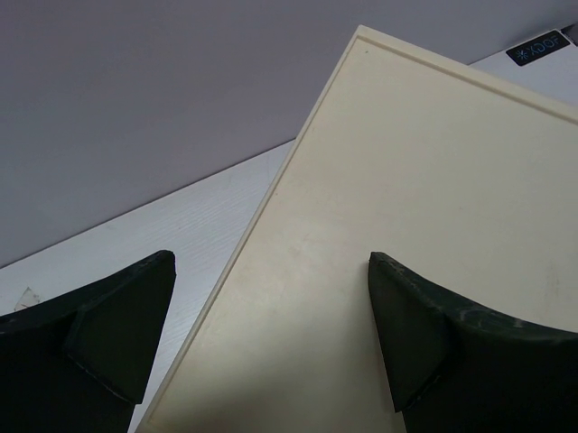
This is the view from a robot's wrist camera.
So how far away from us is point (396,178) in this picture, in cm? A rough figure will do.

That's 16 cm.

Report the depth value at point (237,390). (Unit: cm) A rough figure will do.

13 cm or so.

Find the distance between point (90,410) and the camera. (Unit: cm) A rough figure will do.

Somewhere near 9 cm.

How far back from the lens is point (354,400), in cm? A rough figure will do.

13 cm from the camera.

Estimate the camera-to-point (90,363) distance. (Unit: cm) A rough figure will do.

About 9 cm.

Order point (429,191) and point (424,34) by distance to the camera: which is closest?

Point (429,191) is in front.

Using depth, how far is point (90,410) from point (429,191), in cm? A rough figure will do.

15 cm or so.

